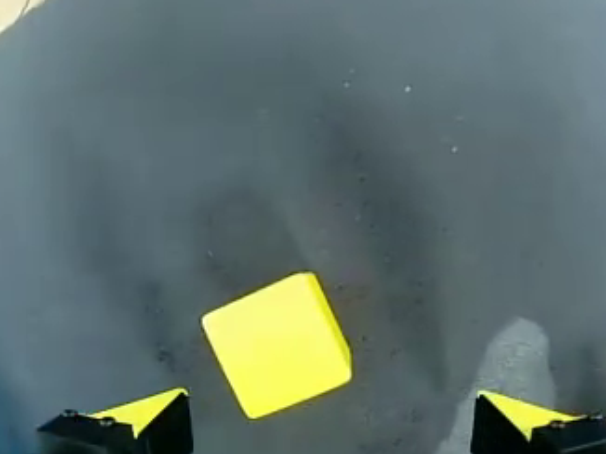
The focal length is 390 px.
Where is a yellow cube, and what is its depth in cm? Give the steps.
Location: (277, 339)
Edge pixels: (225, 372), (335, 321)
Apparent size = √((335 - 225)² + (372 - 321)²) = 121 px
Actual size ≈ 3.2 cm
Depth = focal length × actual size / apparent size = 390 × 3.2 / 121 = 10.3 cm
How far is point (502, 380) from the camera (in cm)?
12.0
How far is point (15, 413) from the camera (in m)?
0.127
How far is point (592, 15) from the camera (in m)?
0.125
